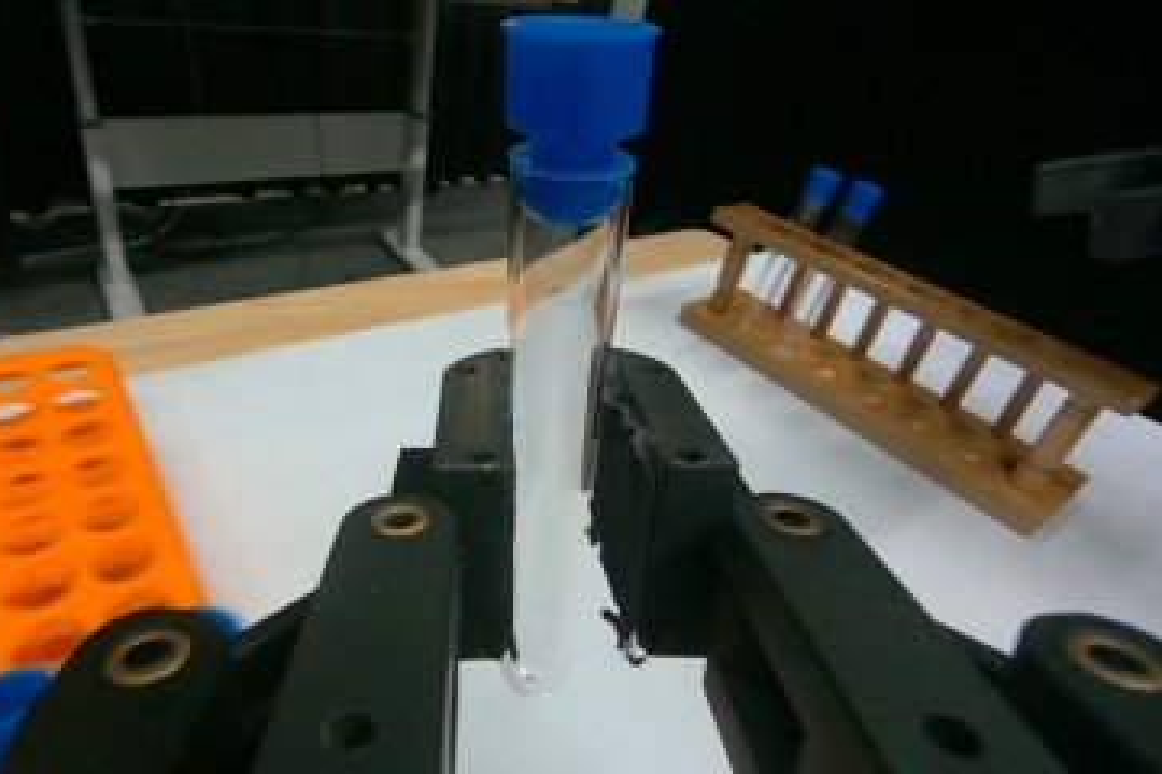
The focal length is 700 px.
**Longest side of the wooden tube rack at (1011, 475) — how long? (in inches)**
~9 in

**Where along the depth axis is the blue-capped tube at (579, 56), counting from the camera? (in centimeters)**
~6 cm

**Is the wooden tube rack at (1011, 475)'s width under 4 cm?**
no

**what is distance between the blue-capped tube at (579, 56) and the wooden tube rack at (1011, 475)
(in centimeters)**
~41 cm

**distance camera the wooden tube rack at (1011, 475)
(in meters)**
~0.36 m

